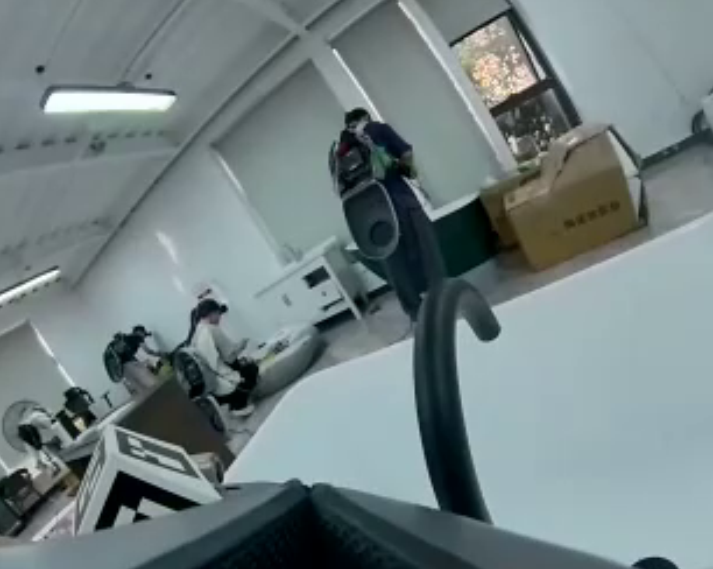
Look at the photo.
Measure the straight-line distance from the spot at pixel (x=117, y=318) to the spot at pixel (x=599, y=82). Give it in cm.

roughly 661.0 cm

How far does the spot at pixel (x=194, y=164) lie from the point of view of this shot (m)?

roughly 3.744 m

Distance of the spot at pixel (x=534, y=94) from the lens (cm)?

roughly 299.8 cm

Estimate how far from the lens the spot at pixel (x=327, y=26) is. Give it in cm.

roughly 300.6 cm

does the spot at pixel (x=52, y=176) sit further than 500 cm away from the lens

nope

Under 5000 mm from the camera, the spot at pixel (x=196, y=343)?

yep

